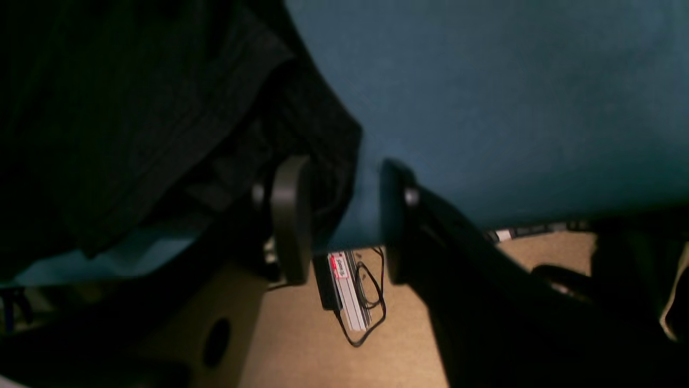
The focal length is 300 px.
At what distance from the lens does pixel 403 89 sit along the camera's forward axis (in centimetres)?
11.5

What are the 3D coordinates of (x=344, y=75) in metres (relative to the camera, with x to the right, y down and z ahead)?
(0.000, -0.049, 0.123)

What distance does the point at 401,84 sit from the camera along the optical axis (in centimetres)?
11.5

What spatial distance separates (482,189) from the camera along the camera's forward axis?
0.111 meters

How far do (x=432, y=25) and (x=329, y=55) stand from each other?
0.138ft

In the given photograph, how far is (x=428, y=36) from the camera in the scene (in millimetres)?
108

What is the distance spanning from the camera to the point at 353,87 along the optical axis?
122 millimetres

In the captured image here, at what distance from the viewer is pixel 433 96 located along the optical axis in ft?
0.366

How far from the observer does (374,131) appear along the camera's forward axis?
120mm

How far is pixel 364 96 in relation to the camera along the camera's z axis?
0.121 meters

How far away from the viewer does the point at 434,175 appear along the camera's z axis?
0.117 meters

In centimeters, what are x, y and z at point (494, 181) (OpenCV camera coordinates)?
(5.5, -0.5, 10.9)

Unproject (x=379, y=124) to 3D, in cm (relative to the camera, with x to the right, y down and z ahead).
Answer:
(1.4, -2.8, 12.1)
